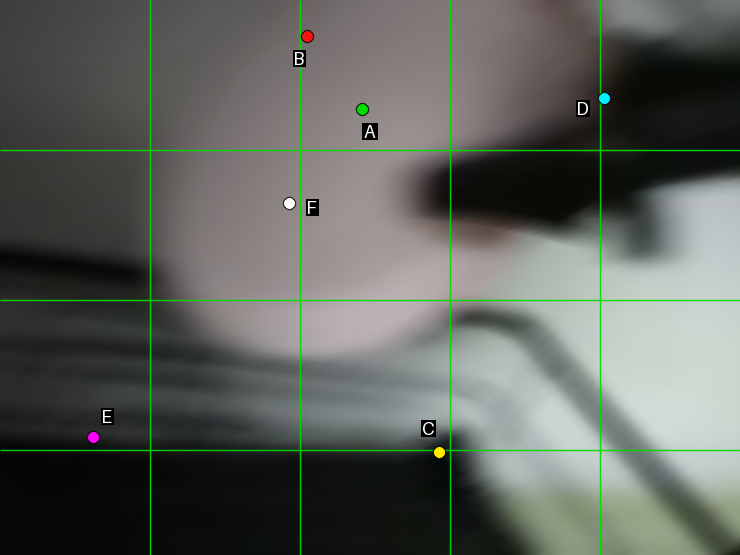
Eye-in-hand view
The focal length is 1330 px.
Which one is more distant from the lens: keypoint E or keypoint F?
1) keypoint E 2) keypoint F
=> 1
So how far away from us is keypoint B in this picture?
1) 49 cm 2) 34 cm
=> 1
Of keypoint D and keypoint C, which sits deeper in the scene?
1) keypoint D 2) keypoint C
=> 2
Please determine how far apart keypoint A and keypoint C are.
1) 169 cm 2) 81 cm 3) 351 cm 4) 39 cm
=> 4
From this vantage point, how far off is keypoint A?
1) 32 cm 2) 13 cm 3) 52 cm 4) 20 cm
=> 3
